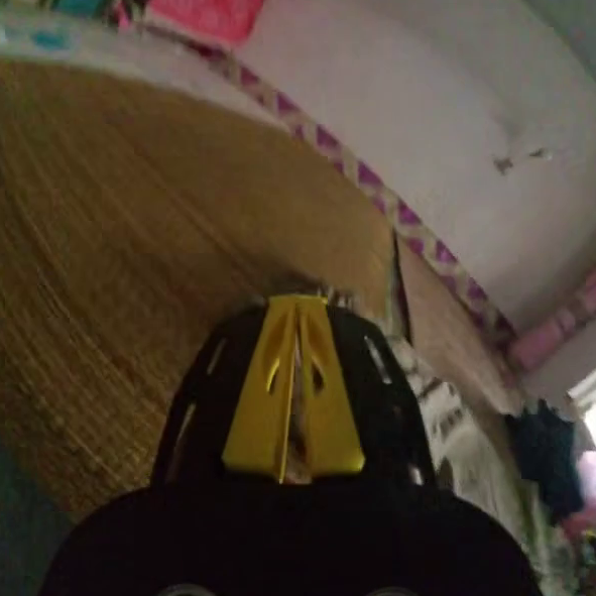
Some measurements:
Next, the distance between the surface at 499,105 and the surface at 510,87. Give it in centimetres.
18.3

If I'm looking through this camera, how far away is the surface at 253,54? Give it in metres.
1.563

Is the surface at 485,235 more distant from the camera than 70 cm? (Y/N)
Y

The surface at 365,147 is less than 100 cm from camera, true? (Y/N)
N

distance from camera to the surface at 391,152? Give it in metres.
1.700

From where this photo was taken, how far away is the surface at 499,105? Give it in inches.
53.5

